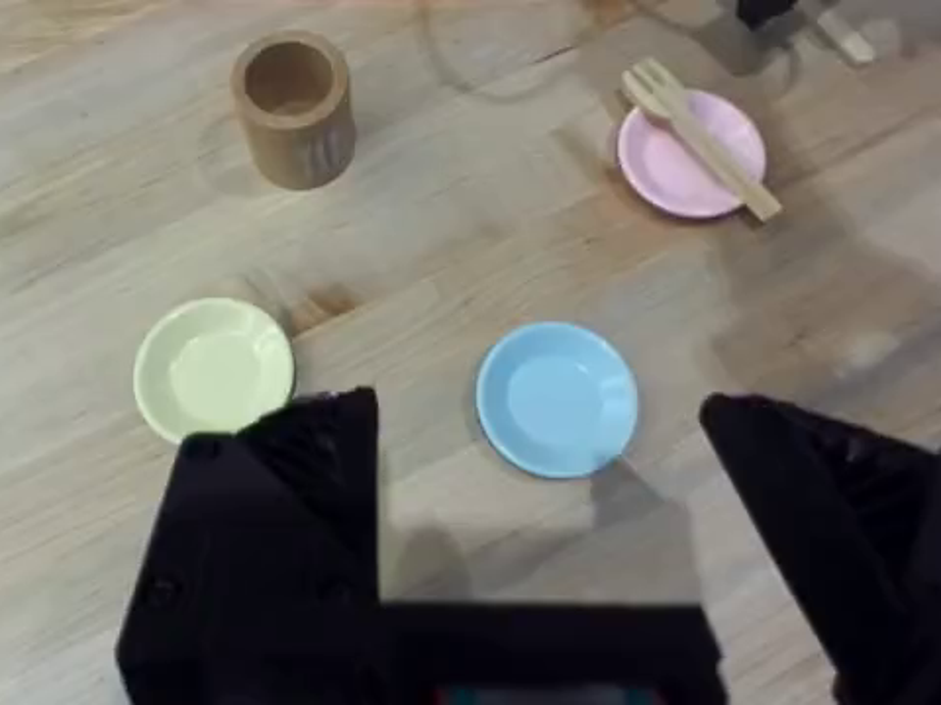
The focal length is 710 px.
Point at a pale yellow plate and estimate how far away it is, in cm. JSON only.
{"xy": [214, 369], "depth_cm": 36.3}
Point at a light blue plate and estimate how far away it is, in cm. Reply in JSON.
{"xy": [555, 396], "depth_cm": 35.8}
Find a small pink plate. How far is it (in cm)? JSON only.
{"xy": [661, 167], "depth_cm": 39.5}
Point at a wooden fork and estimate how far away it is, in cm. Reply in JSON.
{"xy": [706, 138], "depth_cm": 38.6}
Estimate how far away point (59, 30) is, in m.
0.429
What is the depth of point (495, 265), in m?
0.383
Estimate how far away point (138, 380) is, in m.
0.354
